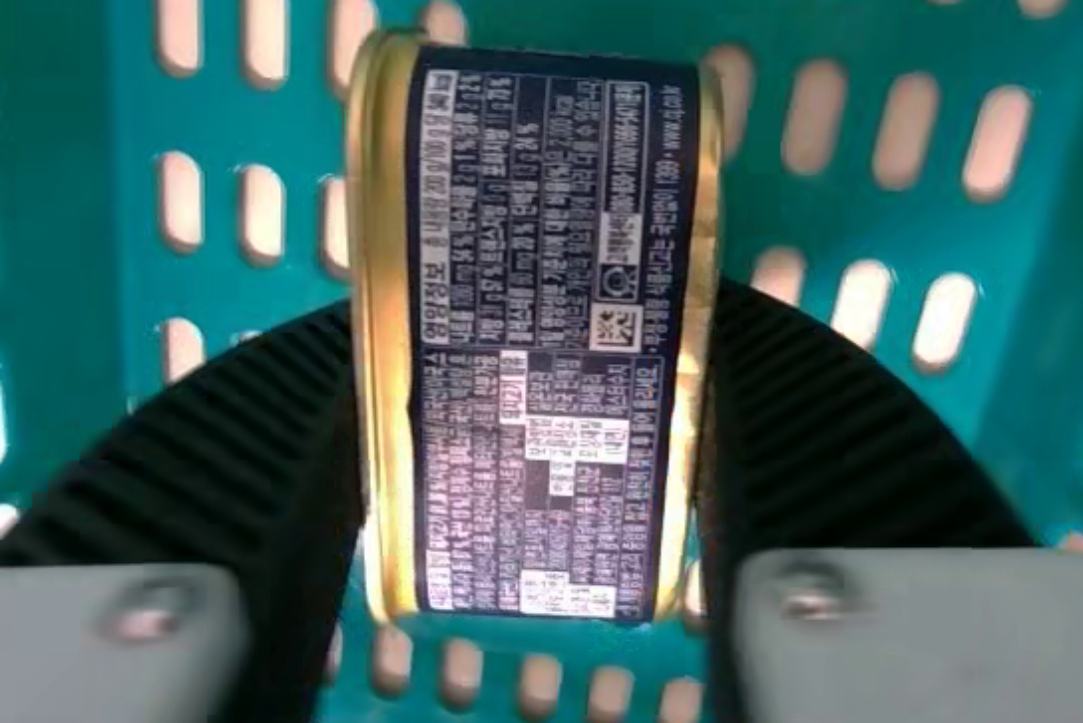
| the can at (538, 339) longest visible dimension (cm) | 8.3 |
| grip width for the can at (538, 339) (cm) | 4.9 |
